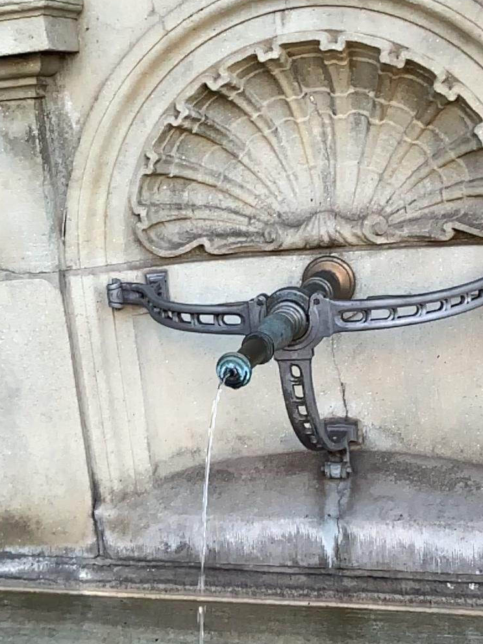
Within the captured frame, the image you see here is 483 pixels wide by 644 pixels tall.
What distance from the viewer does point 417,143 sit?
1.72m

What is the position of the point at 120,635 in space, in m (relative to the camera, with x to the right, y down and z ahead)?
(-0.23, 0.61, 1.97)

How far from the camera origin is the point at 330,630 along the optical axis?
6.11 feet

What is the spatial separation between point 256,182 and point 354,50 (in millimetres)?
303

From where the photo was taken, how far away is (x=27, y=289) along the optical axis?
1.86 m

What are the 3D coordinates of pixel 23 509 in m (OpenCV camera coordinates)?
(-0.42, 0.36, 1.97)

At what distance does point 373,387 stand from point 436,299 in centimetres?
33

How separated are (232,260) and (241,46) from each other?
0.37 m

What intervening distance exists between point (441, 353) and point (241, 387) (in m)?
0.38

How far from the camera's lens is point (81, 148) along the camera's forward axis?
1.79m

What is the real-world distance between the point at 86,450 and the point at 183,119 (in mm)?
628

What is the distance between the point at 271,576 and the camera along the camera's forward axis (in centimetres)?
185

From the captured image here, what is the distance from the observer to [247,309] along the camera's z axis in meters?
1.68

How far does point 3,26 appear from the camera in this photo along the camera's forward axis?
1690 millimetres

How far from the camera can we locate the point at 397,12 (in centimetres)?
159

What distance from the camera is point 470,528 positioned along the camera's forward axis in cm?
173

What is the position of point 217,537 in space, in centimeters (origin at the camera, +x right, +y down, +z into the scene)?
(-4, 39, 186)
